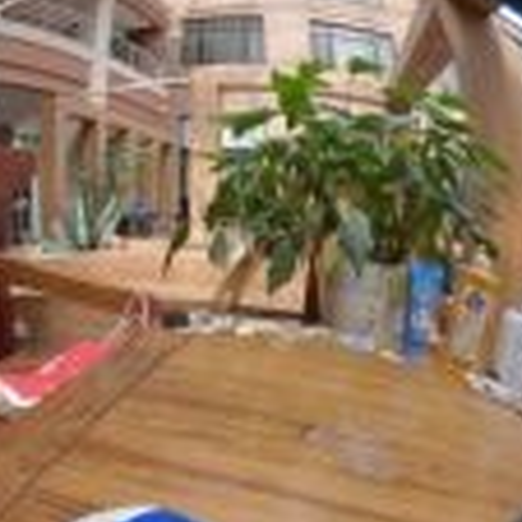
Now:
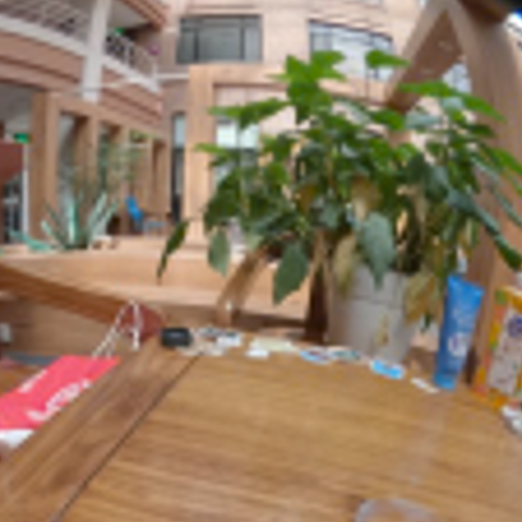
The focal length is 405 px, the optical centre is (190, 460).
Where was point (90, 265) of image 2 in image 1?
[100, 264]
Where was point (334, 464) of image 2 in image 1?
[296, 404]
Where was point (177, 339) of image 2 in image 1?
[177, 321]
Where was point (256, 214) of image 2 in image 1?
[251, 214]
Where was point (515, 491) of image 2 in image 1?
[462, 432]
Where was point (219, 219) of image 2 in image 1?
[219, 219]
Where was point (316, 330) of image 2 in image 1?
[312, 321]
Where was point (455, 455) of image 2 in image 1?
[407, 403]
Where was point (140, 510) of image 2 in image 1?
[141, 430]
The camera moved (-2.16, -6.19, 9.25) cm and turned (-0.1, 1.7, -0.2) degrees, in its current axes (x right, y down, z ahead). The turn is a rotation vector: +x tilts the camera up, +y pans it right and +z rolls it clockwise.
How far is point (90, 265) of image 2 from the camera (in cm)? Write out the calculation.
In image 1: (100, 264)
Lens distortion: too large to triangulate
Estimated depth ≈ 199.8 cm
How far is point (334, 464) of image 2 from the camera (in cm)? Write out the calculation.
In image 1: (296, 404)
Lens distortion: too large to triangulate
Estimated depth ≈ 32.3 cm
